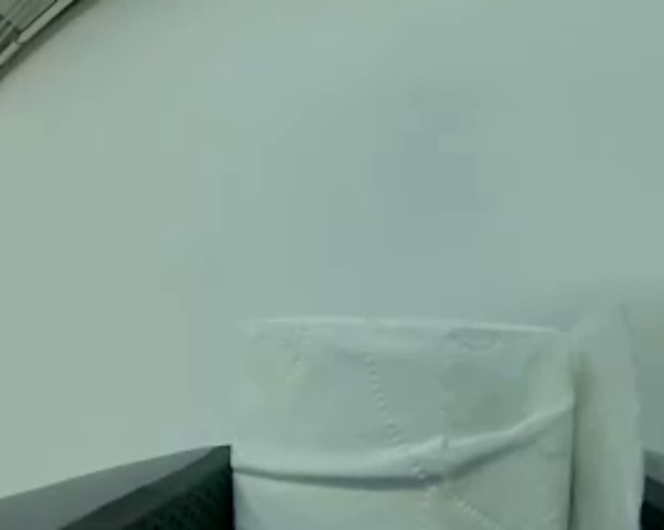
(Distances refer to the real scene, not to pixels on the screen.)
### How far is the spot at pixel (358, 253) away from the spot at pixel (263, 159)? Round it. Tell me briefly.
Approximately 0.20m.

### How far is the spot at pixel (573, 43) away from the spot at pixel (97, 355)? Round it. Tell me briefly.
Approximately 0.76m.

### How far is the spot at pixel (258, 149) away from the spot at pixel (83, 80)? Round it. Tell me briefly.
Approximately 0.87m.

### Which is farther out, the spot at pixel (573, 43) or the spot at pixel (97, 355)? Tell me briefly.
the spot at pixel (97, 355)

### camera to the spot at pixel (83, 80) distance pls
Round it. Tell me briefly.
I'd say 0.96m.

